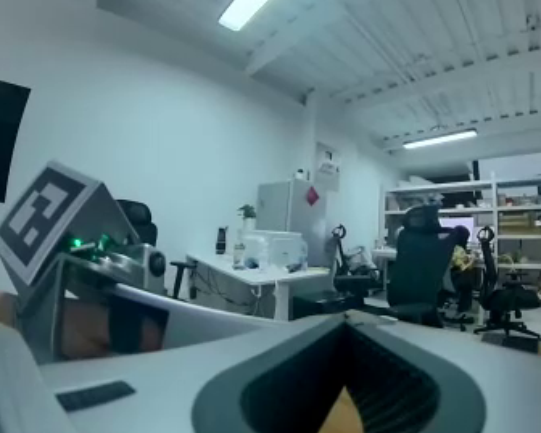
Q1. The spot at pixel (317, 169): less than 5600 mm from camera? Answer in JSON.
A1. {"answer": true}

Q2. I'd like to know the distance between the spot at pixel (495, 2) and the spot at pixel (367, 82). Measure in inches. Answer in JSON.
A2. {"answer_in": 66.5}

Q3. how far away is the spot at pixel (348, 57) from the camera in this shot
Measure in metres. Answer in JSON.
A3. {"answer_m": 2.174}

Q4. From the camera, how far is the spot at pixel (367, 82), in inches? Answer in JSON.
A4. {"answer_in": 100.1}

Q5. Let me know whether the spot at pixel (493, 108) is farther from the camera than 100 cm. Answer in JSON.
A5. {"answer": true}

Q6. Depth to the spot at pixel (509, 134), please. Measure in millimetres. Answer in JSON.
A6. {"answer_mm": 2432}

